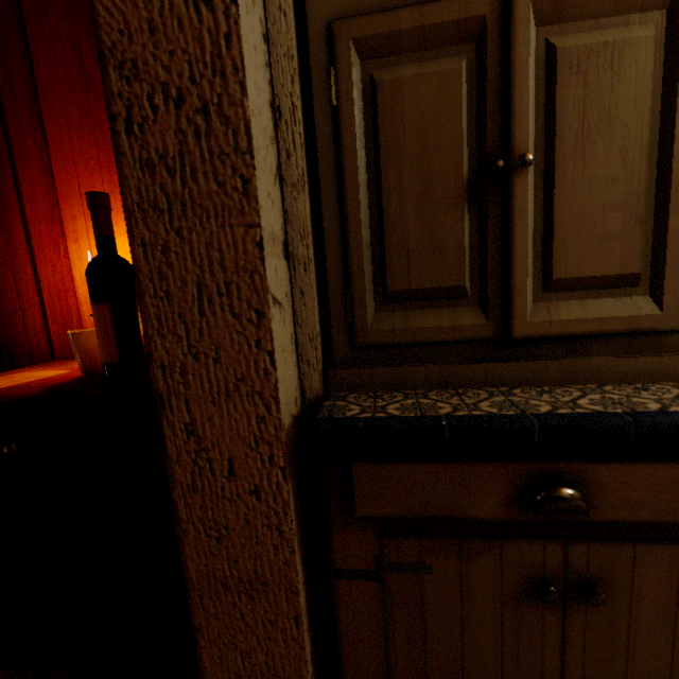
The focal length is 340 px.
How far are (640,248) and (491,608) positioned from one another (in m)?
0.68

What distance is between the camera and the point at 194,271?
538mm

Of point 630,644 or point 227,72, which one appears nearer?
point 227,72

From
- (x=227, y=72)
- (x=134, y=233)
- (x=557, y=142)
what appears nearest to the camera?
(x=227, y=72)

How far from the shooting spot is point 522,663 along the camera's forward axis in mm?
595

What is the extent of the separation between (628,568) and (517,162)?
2.27 ft

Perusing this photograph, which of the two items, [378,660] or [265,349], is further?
[378,660]

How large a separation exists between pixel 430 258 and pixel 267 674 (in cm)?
85

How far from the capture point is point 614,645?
1.86 ft

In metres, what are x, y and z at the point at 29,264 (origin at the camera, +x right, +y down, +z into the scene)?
(-1.22, -0.29, 1.33)

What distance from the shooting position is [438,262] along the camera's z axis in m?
0.64

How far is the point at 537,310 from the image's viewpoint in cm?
63

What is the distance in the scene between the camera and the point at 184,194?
521 millimetres

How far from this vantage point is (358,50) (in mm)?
614

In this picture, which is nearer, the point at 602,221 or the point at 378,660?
the point at 602,221

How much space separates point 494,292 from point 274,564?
0.64 metres

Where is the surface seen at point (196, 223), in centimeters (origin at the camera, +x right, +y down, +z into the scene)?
(-22, -18, 53)

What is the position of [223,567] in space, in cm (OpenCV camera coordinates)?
(-21, 42, 62)

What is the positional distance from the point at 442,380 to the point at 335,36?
663mm

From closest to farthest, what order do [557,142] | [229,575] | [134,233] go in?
[134,233] → [557,142] → [229,575]

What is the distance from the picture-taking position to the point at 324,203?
2.18 ft

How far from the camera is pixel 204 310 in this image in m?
0.55

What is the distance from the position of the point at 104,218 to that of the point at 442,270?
81 cm
